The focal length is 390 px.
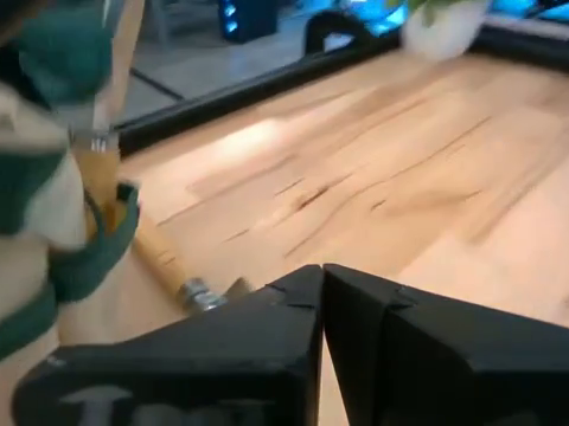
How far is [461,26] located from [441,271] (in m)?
0.345

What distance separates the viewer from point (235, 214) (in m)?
0.255

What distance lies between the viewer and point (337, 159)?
0.303 m

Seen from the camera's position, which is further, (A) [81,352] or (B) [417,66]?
(B) [417,66]

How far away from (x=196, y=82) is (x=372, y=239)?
2.728 metres

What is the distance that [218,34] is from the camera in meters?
3.544

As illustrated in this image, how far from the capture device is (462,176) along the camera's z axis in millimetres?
281

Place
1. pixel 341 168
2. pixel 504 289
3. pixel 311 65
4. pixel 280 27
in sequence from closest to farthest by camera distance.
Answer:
1. pixel 504 289
2. pixel 341 168
3. pixel 311 65
4. pixel 280 27

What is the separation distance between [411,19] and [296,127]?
217mm

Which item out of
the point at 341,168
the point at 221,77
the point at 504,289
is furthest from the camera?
the point at 221,77

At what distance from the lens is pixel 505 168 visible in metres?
0.288

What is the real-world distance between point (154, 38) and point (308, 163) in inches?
148.62

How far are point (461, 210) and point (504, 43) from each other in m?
0.327

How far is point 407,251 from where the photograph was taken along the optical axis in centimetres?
22.5

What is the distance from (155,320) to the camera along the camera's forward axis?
19.3 cm

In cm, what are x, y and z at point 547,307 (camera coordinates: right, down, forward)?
(13.4, 4.8, 19.2)

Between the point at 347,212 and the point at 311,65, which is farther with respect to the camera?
the point at 311,65

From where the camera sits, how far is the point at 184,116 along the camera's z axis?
344 millimetres

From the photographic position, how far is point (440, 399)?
50mm

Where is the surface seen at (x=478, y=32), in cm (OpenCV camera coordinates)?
(24.6, -22.9, 48.3)

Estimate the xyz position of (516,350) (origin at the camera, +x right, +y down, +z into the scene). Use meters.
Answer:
(0.028, 0.017, 0.046)

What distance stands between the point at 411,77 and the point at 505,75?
0.107m

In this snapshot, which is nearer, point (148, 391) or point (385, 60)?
point (148, 391)
